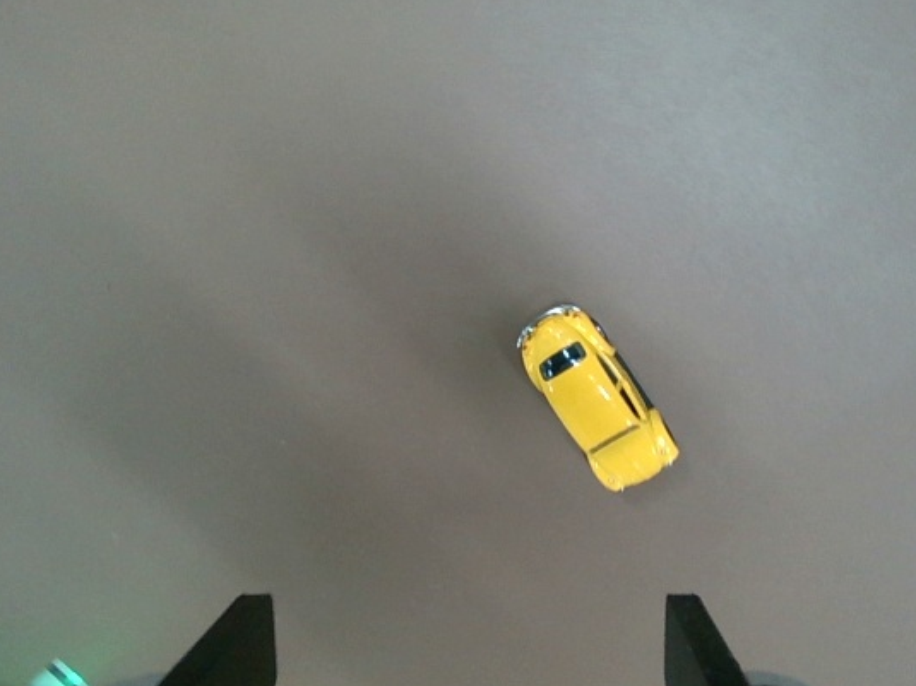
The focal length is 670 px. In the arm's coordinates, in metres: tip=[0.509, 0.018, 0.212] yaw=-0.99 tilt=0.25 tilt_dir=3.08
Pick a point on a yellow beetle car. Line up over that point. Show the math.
Yellow beetle car: at (594, 394)
Where the gripper would land: (549, 371)
Gap right in the image ≈ 0.024 m
Gap up in the image ≈ -0.010 m
Image right, in the arm's axes = (cos(yaw), sin(yaw)) = (cos(-0.99), sin(-0.99)) = (0.549, -0.836)
Image up, in the arm's axes = (-sin(yaw), cos(yaw)) = (0.836, 0.549)
Move = gap right × image right + gap up × image up = 0.024 × (0.549, -0.836) + (-0.010) × (0.836, 0.549) = (0.005, -0.026) m
Goal = tip + move = (0.509, 0.018) + (0.005, -0.026) = (0.514, -0.008) m
Length of the move = √(0.005² + (-0.026)²) = 0.026 m
Lined up already (within 0.02 m)? 0.026 ≥ 0.02, so no
